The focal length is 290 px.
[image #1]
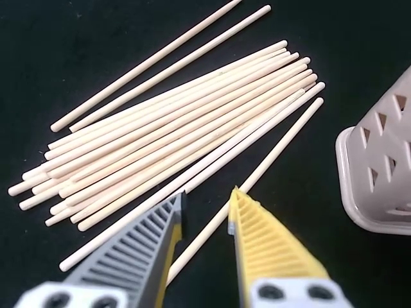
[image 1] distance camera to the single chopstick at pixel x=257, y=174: 187 mm.
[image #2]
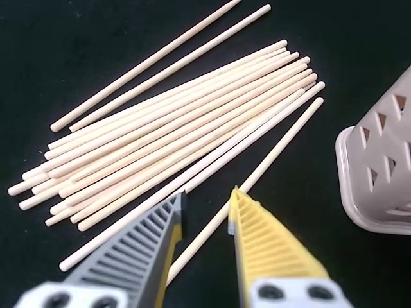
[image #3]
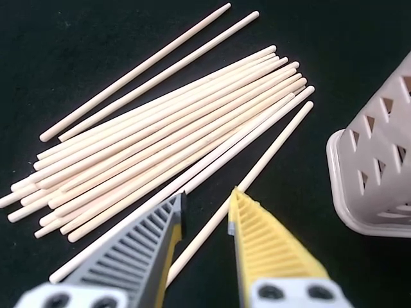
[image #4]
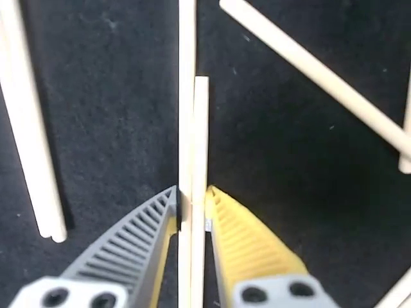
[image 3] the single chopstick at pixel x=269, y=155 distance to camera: 194 mm.
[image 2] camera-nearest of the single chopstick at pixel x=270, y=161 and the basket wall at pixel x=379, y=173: The basket wall.
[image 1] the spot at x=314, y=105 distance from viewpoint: 209 mm.
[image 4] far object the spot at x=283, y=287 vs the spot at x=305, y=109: The spot at x=305, y=109.
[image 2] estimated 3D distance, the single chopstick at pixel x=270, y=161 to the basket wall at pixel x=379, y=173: 62 mm.
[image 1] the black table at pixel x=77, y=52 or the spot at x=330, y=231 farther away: The black table at pixel x=77, y=52.
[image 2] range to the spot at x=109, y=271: 85 mm.
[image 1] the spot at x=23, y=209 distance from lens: 177 mm.
